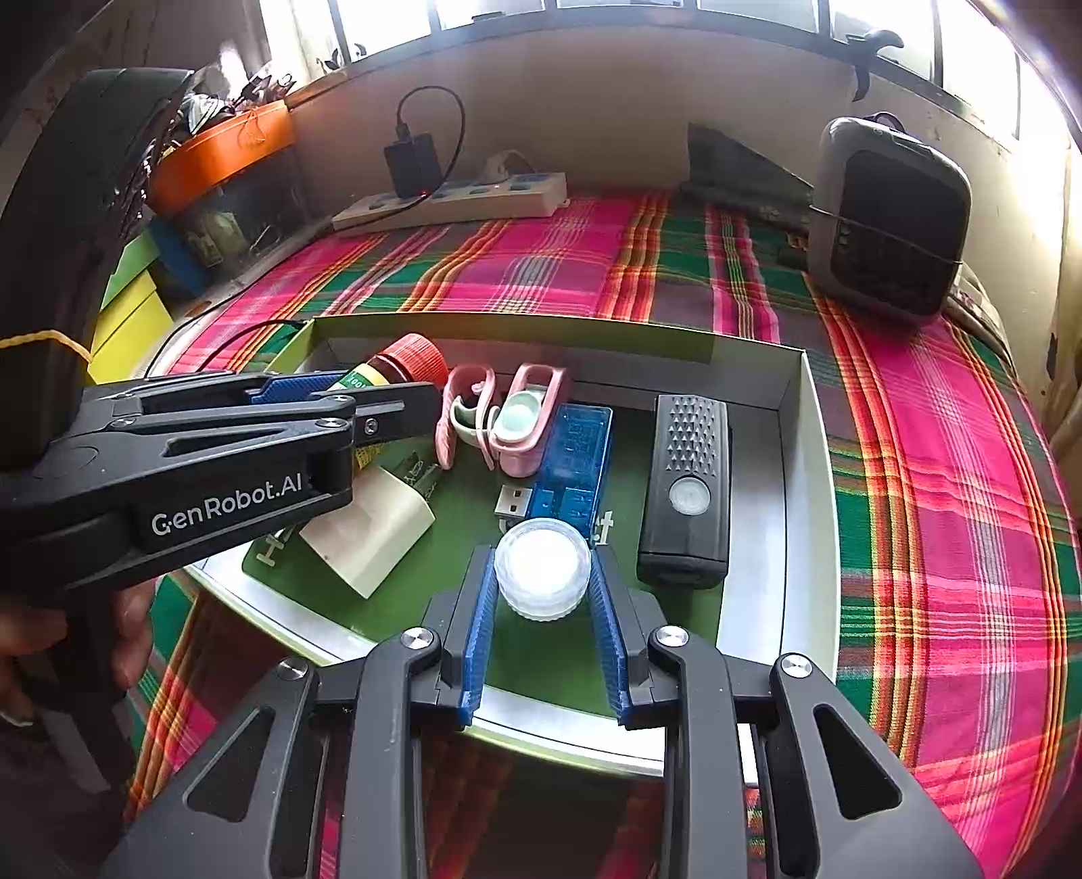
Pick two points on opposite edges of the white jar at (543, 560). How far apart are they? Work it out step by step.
Real span ~ 3.0 cm
Edges: (543, 518), (543, 621)
Span in pixels = 621 - 518 = 103 px
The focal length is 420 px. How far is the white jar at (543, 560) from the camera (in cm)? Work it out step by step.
Distance = focal length * real span / span in pixels = 420 * 3.0 / 103 = 12.2 cm
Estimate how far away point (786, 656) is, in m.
0.067
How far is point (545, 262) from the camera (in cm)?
26.6
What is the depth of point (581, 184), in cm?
38.9
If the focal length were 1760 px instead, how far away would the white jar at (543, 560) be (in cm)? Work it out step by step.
Distance = focal length * real span / span in pixels = 1760 * 3.0 / 103 = 51.3 cm
